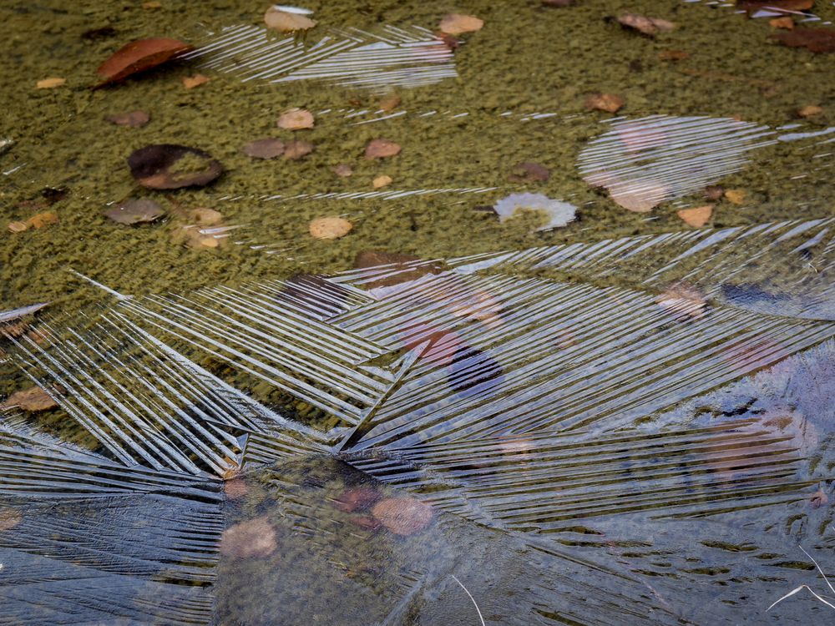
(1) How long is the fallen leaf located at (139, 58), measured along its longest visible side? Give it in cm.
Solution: 5.6 cm
